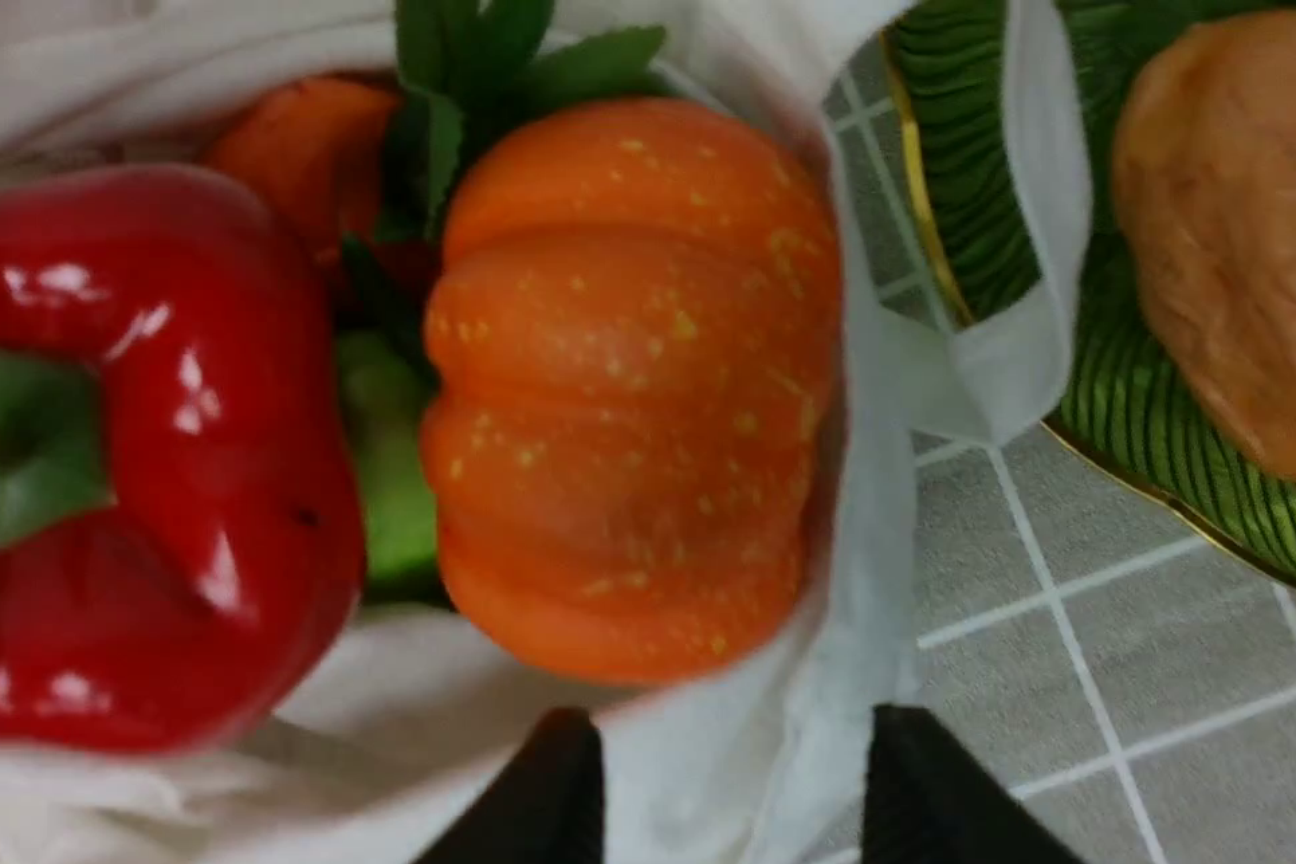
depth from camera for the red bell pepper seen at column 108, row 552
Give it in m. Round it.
~0.15 m.
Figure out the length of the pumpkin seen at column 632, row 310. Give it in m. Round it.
~0.08 m.
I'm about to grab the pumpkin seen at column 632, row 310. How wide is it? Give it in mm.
~55 mm.
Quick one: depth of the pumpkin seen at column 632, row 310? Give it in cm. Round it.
~16 cm.
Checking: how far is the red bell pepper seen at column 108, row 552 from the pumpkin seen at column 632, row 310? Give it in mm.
~72 mm.
